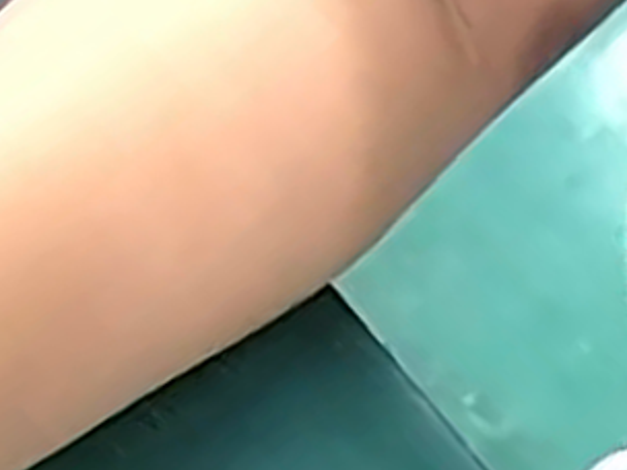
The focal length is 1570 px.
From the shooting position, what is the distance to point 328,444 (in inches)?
12.49

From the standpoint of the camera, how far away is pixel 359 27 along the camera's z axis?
1.057 feet

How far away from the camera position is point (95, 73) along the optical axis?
288mm

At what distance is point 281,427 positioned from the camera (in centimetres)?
31.7

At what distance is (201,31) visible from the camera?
0.296m

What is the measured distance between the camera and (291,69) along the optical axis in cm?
30.7

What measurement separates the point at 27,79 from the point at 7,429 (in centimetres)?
6.9

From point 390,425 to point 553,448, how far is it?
1.005 m

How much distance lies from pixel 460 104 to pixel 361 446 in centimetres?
8.2

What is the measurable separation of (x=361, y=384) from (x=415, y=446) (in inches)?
0.65

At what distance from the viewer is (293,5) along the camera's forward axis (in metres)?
0.309

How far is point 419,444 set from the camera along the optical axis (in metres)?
0.321

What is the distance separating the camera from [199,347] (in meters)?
0.300

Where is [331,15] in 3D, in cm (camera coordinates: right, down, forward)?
(0.3, -4.4, 31.7)

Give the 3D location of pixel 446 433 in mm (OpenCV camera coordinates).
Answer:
(26, 40, 324)

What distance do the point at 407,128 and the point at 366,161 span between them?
1.7 cm

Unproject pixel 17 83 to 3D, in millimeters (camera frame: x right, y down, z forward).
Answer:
(-54, -28, 286)
